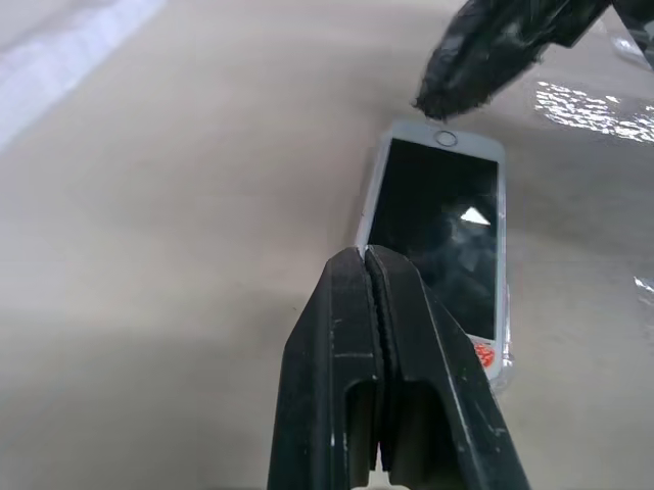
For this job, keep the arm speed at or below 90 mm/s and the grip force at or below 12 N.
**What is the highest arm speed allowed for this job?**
90 mm/s

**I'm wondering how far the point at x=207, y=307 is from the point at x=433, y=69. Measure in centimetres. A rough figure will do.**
12

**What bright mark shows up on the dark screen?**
A white triangle-shaped reflection

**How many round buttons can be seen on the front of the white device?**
There is one round button.

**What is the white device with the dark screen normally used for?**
Making calls and sending messages

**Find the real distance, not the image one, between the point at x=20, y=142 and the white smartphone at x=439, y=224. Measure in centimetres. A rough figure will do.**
18

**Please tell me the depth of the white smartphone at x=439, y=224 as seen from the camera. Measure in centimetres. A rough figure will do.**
16

